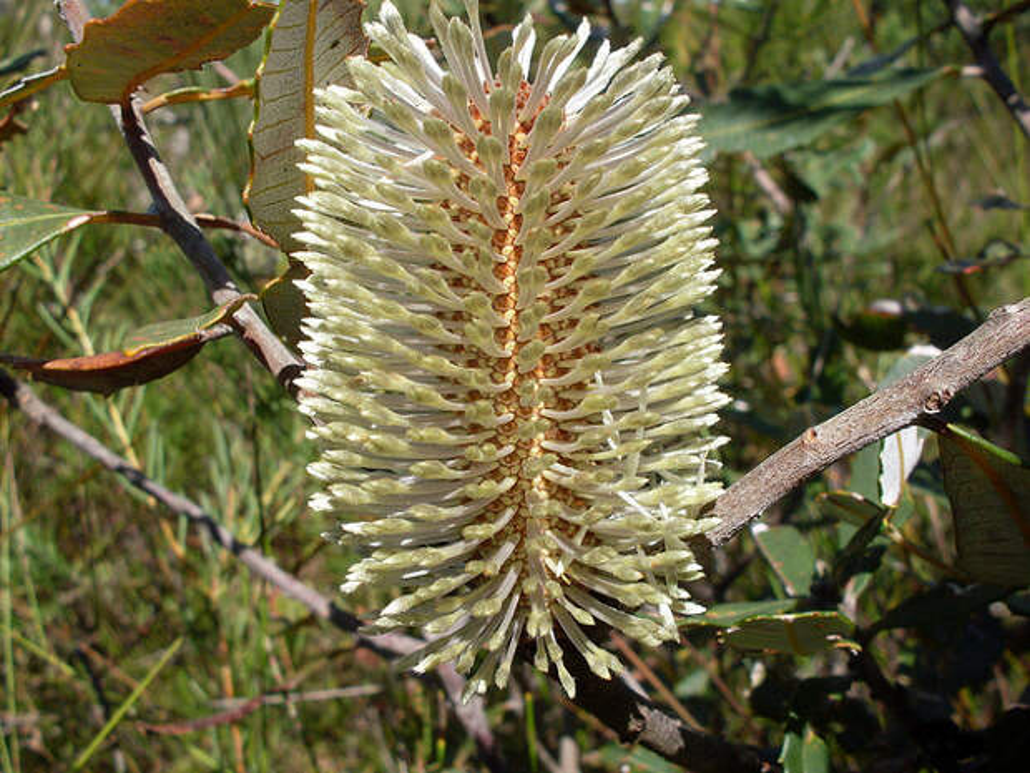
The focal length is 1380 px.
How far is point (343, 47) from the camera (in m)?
0.223
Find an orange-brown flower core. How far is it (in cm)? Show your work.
Pixel: (520, 338)
Edge pixels: (520, 85), (524, 537)
Span in pixels = sqrt((524 - 520)^2 + (537 - 85)^2) = 452 px
Actual span ≈ 7.4 cm
Distance = focal length * actual span / span in pixels = 1380 * 7.4 / 452 = 22.6 cm
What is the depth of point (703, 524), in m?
0.213
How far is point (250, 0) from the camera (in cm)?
22.2
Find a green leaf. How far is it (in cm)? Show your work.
Pixel: (799, 110)
Edge pixels: (701, 133), (942, 72)
Span in pixels = sqrt((942 - 701)^2 + (133 - 72)^2) = 249 px
Actual span ≈ 6.0 cm
Distance = focal length * actual span / span in pixels = 1380 * 6.0 / 249 = 33.3 cm
